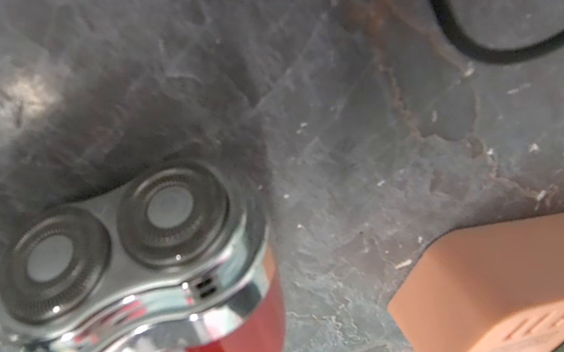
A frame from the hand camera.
Tell which is farther away: point <531, 315> or point <193, 342>. Point <531, 315>
the depth at point <111, 92>? 7.3 centimetres
Estimate how far point <141, 291> lies from point <379, 319> in the physical scene. 14.9 centimetres
